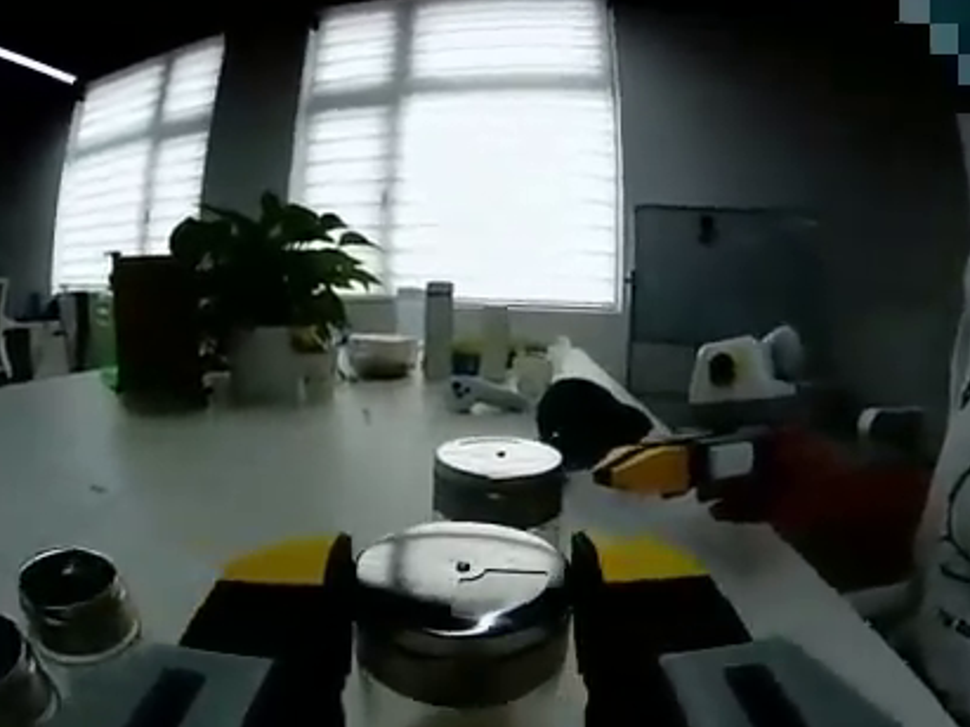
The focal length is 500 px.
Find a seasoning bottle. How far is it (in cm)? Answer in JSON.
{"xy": [506, 482], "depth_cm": 18.0}
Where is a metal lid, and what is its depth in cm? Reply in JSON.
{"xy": [421, 631], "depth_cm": 8.0}
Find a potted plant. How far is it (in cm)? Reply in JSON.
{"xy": [274, 270], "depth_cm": 81.4}
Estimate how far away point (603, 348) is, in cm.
231.2
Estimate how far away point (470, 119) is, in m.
2.441
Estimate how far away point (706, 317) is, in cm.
200.1
